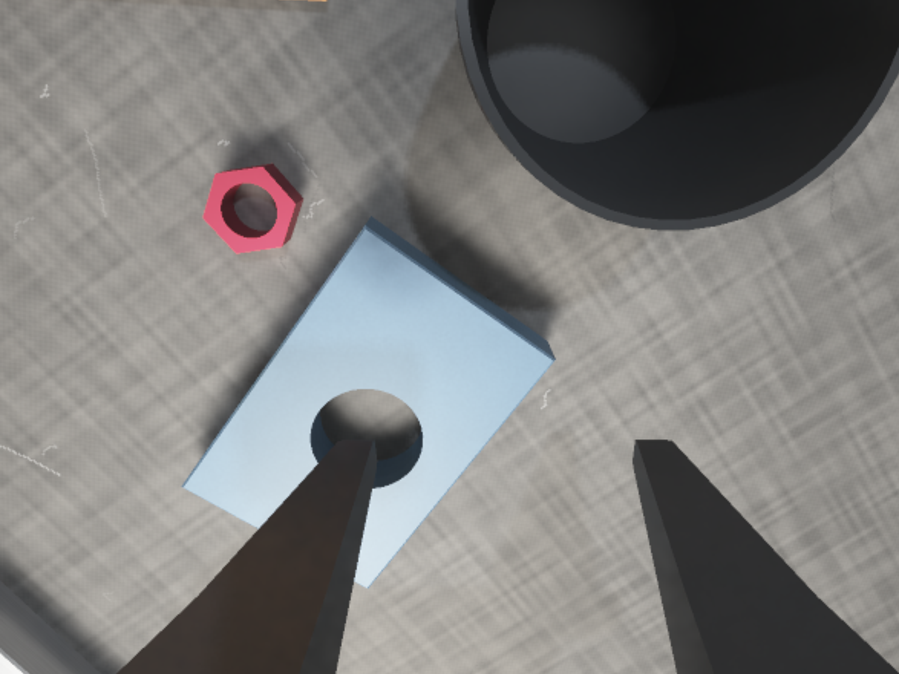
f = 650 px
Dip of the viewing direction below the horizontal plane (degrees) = 71 deg
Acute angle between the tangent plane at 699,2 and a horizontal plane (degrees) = 81 deg
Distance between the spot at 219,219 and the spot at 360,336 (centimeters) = 3.6 cm
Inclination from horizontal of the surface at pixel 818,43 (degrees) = 87 deg
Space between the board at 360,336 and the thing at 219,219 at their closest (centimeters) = 1.1 cm
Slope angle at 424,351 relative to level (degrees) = 0 deg
